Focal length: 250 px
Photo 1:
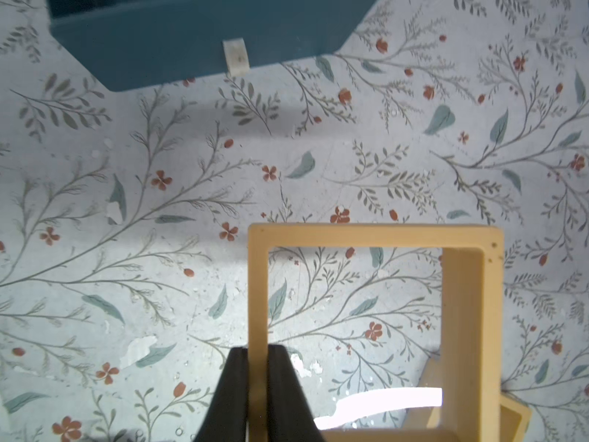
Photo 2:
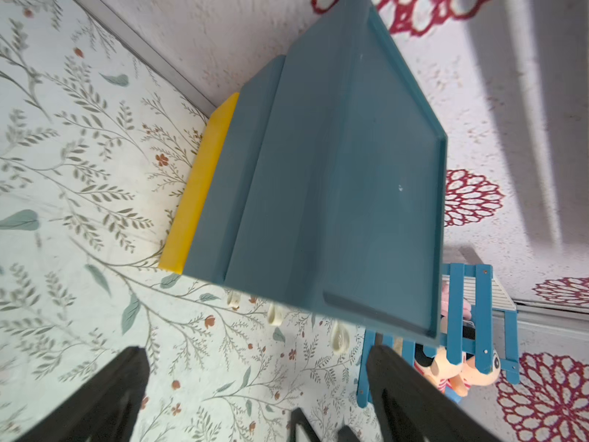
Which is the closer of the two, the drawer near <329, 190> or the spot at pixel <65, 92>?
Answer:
the drawer near <329, 190>
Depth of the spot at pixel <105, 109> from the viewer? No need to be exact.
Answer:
24 cm
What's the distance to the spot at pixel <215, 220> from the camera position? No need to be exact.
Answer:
21 cm
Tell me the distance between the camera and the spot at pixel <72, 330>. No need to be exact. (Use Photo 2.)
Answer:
21 cm
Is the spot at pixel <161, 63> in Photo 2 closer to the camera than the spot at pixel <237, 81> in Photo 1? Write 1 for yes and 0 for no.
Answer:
0
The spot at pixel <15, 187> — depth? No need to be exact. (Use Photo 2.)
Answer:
19 cm
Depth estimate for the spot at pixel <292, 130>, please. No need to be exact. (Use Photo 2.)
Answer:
18 cm
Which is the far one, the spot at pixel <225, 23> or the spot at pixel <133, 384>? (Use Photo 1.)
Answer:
the spot at pixel <133, 384>
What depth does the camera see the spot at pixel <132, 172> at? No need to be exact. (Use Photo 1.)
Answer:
17 cm
